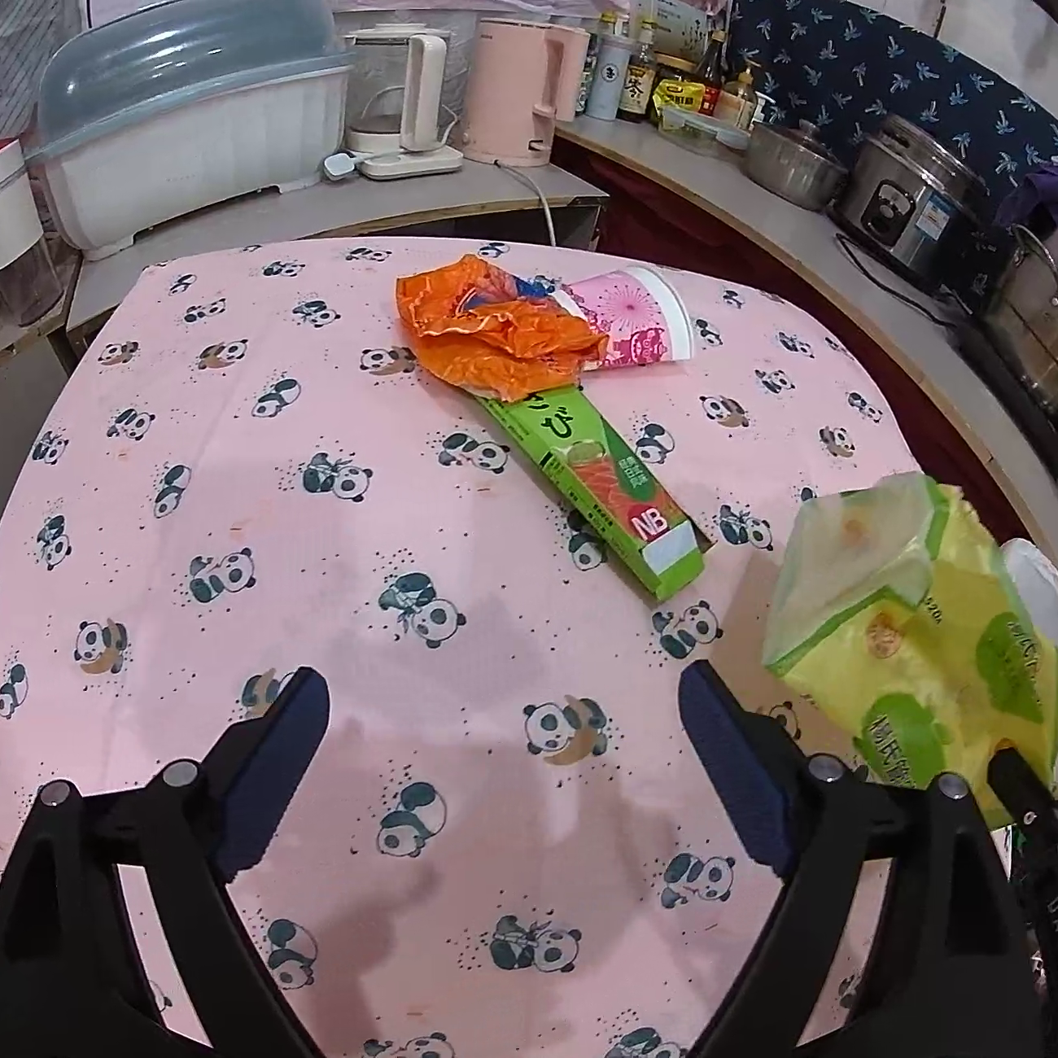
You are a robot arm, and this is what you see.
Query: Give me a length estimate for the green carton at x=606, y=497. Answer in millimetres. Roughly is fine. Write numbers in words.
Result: One hundred twenty millimetres
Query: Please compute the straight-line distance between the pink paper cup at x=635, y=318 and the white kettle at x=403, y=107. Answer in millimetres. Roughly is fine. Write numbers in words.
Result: Five hundred thirty-eight millimetres
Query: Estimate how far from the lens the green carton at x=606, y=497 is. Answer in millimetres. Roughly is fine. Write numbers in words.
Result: Two hundred twenty-four millimetres
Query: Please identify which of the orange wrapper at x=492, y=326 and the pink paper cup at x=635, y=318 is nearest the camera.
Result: The orange wrapper
